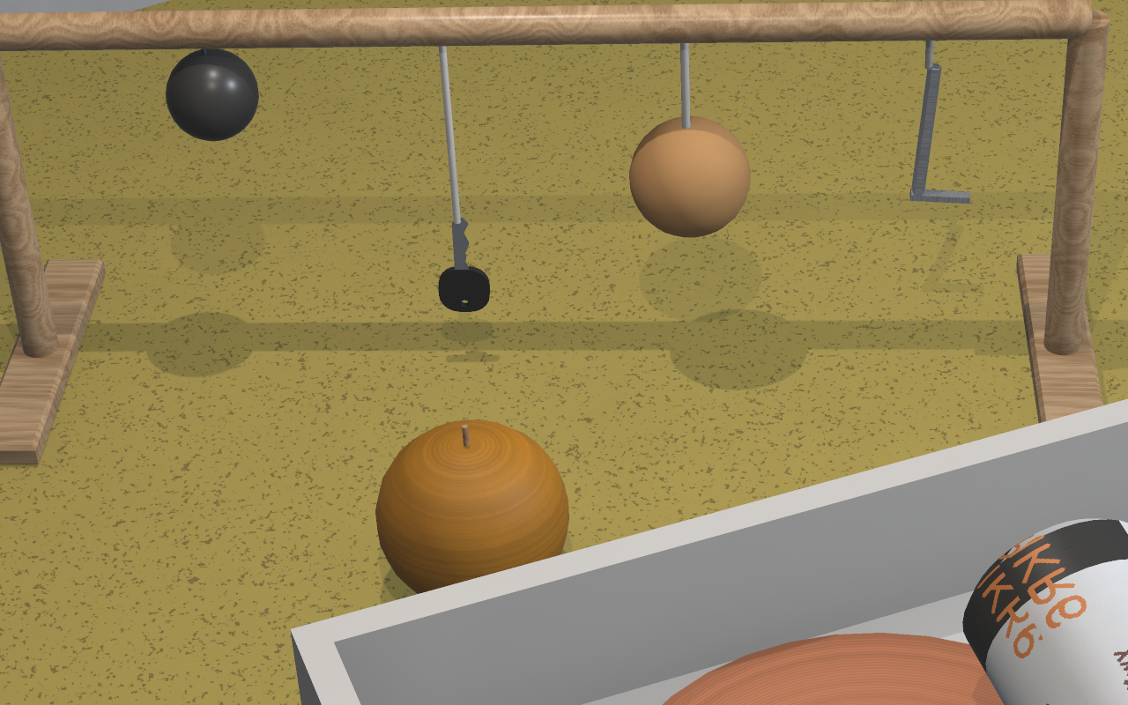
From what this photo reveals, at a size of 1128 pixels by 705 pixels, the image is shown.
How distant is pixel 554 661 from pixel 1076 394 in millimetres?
312

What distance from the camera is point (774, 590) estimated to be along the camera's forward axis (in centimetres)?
108.6

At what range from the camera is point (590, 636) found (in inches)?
41.86

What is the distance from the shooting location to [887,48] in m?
1.514

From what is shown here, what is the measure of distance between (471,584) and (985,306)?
0.382 m

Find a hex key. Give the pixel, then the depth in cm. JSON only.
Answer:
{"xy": [925, 147], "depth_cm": 119.0}

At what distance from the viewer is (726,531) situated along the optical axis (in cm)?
105.8

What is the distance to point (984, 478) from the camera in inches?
43.01

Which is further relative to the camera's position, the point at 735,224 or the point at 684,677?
the point at 735,224

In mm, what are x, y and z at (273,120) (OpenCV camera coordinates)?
(-166, -133, 1482)

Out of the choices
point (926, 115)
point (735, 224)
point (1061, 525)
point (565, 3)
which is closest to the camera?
point (1061, 525)

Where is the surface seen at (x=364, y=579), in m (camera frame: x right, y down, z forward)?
(-0.089, 0.102, 1.158)

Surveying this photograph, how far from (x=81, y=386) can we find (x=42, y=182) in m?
0.197

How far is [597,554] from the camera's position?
1.050 m

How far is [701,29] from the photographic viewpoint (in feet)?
3.783

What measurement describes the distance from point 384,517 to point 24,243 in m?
0.259

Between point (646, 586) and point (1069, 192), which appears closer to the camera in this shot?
point (646, 586)

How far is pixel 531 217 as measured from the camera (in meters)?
1.388
